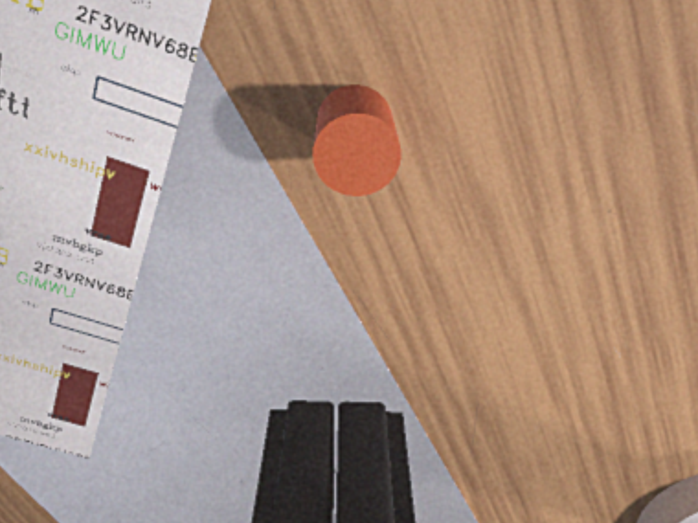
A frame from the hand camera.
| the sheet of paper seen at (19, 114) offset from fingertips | left 0.127 metres, up 0.034 metres, forward 0.123 metres |
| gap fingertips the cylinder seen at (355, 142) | 0.096 metres |
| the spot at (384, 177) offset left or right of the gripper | right 0.014 metres |
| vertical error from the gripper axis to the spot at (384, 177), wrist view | up 0.024 metres |
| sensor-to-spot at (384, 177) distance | 0.191 metres |
